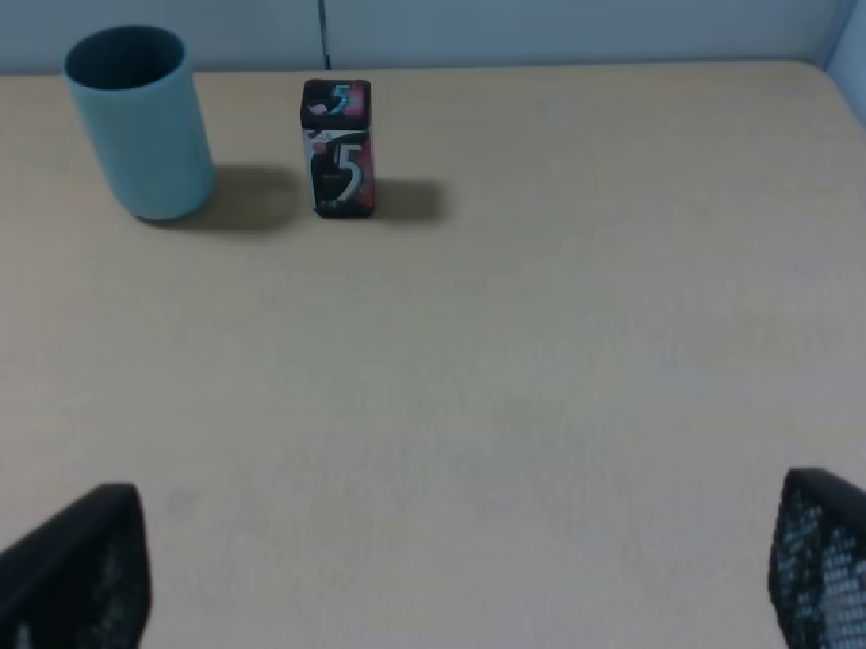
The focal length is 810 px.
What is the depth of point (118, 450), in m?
0.438
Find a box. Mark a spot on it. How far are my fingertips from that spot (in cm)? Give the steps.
Where the fingertips would meet: pixel (461, 538), depth ~ 12.0 cm
Box: pixel (337, 148), depth ~ 50.6 cm
Ahead = object depth - fingertip depth = 50.6 - 12.0 = 38.6 cm
Right of the fingertips ~ -6.2 cm
Down from the fingertips ~ -14.3 cm
Straight-line distance = sqrt(ahead**2 + right**2 + down**2) = sqrt(38.6**2 + (-6.2)**2 + (-14.3)**2) = 41.6 cm
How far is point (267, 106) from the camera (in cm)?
63.3
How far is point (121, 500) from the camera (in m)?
0.119
